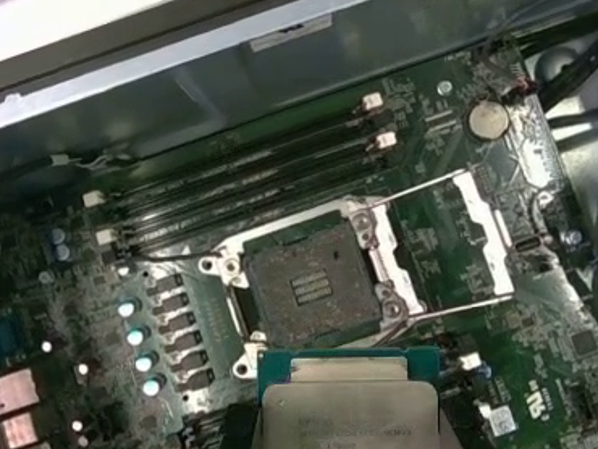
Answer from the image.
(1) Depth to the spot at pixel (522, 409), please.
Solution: About 325 millimeters
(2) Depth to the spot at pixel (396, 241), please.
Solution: About 326 millimeters
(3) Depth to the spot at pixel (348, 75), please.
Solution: About 314 millimeters
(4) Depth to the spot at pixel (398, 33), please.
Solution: About 268 millimeters
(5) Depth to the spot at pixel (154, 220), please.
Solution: About 332 millimeters
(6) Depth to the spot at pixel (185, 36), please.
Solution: About 184 millimeters
